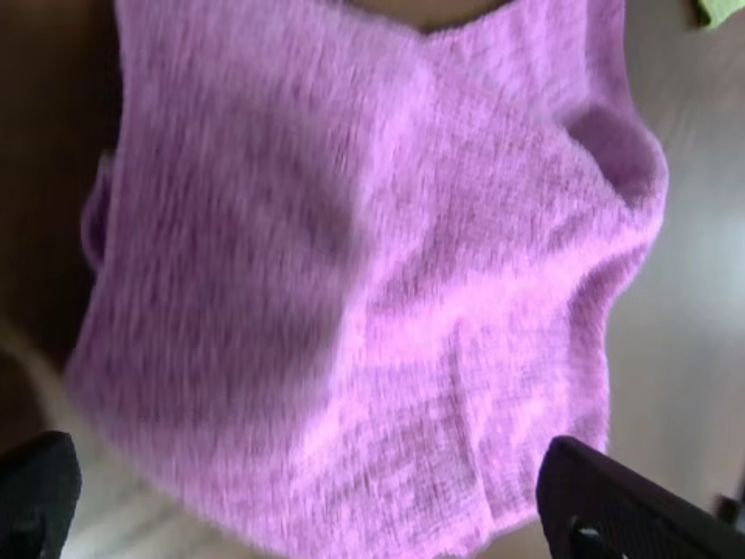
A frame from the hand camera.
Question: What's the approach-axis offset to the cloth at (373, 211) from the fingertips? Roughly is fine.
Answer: Around 6 centimetres to go.

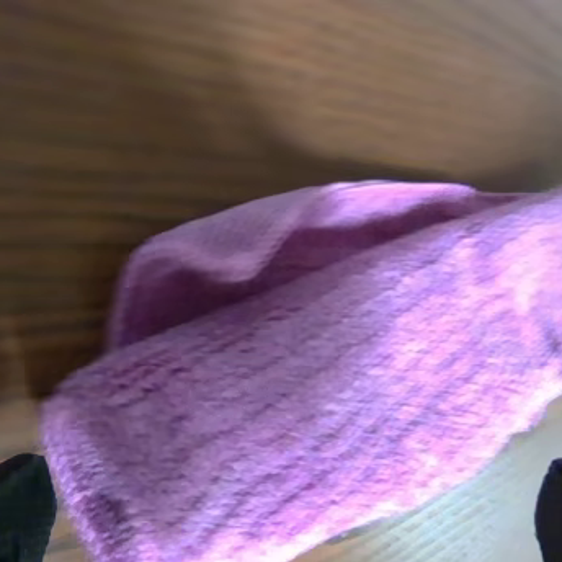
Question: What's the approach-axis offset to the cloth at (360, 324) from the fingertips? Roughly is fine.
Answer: Around 5 centimetres to go.

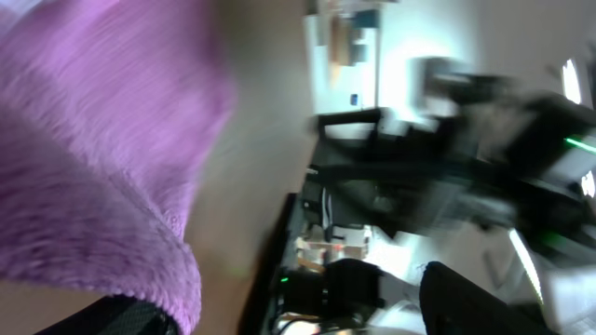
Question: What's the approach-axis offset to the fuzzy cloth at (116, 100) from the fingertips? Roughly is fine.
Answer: Around 12 centimetres to go.

